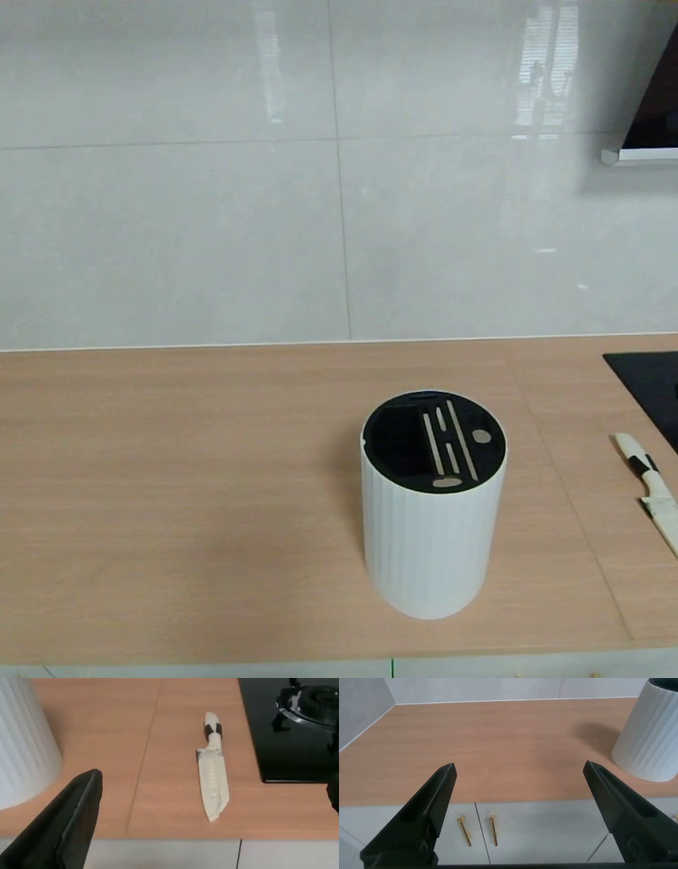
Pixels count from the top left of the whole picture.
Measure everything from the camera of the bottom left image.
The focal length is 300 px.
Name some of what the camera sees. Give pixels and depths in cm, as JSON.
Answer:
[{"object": "knife", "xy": [213, 780], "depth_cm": 44.2}]

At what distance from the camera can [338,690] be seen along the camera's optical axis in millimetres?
632

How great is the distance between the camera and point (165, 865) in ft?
1.531

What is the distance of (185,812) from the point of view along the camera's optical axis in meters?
0.412

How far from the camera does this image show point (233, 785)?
1.474ft

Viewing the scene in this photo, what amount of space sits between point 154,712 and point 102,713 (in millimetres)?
108

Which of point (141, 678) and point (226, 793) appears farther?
point (141, 678)

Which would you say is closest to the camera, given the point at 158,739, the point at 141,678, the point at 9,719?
the point at 9,719

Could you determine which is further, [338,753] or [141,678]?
[141,678]

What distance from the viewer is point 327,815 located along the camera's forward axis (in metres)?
0.393

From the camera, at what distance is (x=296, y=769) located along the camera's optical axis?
46.8 centimetres

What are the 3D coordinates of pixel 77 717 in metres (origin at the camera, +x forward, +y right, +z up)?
(0.633, -0.186, 0.113)

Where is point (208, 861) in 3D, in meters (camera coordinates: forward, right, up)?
(0.454, 0.061, -0.135)

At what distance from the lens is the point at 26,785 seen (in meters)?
0.440

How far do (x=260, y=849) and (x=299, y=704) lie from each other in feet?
1.149

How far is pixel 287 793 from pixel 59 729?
43.6 cm

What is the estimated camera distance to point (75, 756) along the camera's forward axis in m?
0.527

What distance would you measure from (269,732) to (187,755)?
0.168 meters
